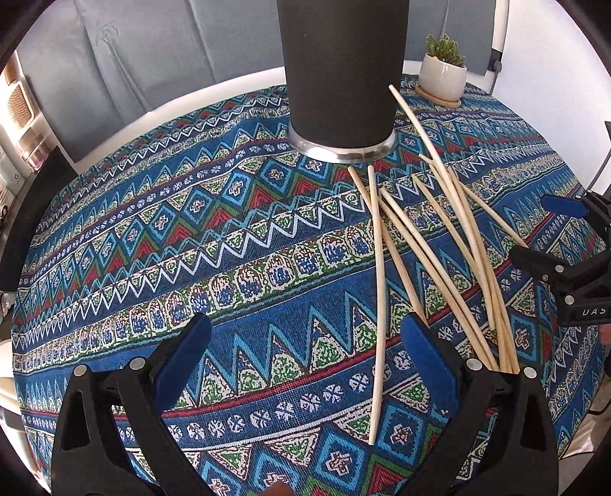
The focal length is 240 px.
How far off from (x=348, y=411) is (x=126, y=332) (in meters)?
0.161

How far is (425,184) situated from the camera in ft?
0.594

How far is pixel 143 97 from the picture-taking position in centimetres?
30.6

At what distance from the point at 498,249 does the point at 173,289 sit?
255 millimetres

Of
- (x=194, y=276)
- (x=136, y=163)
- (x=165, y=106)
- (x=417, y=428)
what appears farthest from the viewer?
(x=165, y=106)

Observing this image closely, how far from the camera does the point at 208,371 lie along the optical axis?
0.389 ft

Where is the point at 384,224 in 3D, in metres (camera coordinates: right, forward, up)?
(0.056, 0.158, 0.017)

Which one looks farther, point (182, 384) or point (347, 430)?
point (347, 430)

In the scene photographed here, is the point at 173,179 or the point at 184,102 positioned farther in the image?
the point at 184,102

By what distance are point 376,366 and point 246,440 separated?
0.085 m

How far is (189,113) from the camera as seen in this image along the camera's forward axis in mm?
288

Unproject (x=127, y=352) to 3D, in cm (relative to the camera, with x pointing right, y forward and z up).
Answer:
(-12.9, 12.3, -7.5)

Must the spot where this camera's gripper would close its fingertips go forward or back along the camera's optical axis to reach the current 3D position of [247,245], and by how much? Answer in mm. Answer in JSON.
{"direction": "forward", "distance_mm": 32}

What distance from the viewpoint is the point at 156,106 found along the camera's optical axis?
337 mm

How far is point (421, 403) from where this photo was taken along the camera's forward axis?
0.329 ft

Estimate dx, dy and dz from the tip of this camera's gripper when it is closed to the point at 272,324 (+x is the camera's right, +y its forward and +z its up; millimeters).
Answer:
(-19, 2, -10)

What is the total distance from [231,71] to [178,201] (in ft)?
1.095

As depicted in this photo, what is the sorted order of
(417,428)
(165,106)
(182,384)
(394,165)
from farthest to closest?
1. (165,106)
2. (394,165)
3. (417,428)
4. (182,384)

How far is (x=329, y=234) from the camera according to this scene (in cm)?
16.0

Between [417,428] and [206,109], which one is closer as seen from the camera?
[417,428]

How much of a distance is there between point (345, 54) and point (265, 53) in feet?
1.091

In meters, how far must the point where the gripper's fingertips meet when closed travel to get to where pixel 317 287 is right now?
0.019

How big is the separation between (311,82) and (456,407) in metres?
0.210

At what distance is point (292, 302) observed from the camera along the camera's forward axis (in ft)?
0.455

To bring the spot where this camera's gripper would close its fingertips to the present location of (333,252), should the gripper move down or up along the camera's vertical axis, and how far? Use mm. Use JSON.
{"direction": "up", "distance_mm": 33}

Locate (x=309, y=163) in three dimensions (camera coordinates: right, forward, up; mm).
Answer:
(5, 203, 77)

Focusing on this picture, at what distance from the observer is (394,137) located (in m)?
0.217
